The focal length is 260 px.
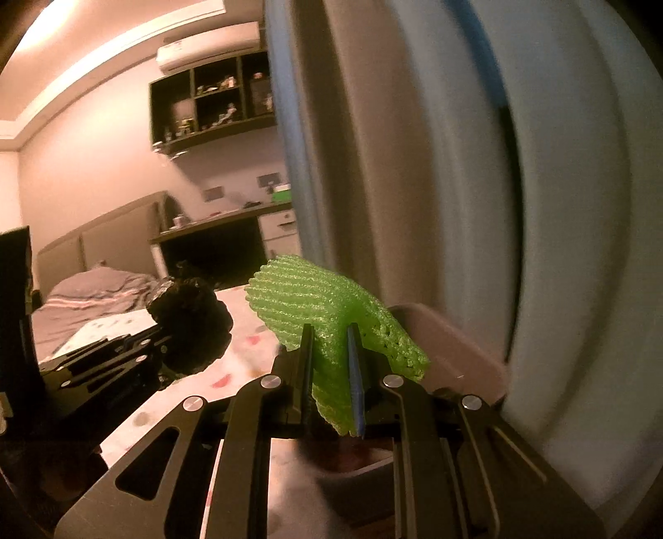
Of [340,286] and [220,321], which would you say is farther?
[220,321]

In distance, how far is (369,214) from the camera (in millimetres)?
407

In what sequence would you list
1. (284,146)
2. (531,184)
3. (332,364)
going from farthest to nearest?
1. (284,146)
2. (531,184)
3. (332,364)

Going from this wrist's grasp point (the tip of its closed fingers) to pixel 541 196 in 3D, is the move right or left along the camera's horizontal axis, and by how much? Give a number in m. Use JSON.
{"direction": "right", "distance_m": 0.151}

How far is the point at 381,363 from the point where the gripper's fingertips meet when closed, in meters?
0.04

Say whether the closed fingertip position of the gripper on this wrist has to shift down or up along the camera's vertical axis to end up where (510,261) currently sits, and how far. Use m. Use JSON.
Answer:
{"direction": "up", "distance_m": 0.046}

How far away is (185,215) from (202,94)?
3.135 ft

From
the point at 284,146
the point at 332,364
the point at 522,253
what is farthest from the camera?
the point at 284,146

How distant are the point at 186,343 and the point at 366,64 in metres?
0.40

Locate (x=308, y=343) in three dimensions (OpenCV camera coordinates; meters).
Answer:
(-0.009, 0.030, 0.104)

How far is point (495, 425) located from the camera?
0.05 m

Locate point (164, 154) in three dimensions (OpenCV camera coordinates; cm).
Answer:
(-124.0, -88.1, 148.3)

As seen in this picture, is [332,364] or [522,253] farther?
[522,253]

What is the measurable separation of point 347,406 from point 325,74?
19.33 inches

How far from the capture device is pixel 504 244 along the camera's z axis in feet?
0.64

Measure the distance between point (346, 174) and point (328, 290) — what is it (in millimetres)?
348

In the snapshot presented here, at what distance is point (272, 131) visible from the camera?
1.76m

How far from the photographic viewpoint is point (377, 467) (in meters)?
0.15

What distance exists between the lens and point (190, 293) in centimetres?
16.0

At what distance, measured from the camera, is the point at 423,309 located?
35.5 cm

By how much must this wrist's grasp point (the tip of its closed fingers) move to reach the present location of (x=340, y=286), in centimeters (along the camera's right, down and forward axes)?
(0.5, -2.8, 1.5)

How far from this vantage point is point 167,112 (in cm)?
141.0

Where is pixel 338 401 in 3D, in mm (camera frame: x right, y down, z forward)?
(4, 58, 104)

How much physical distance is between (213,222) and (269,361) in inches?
48.86

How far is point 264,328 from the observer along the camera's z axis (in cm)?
45.9

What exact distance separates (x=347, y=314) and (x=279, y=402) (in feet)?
0.20

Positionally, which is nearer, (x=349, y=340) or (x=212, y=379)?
(x=349, y=340)
